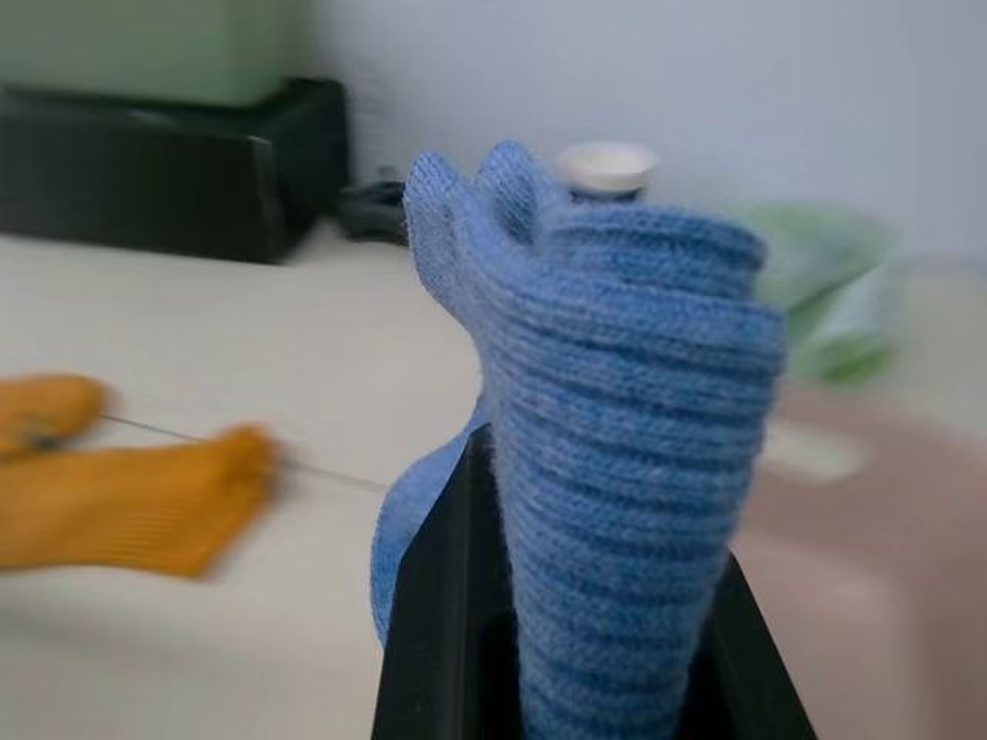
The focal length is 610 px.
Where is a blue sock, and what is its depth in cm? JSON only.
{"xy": [633, 361], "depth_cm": 5.1}
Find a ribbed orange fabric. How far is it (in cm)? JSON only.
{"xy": [159, 509], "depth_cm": 30.8}
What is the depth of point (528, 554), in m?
0.056
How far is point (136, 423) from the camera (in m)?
0.365
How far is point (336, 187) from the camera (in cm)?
63.7
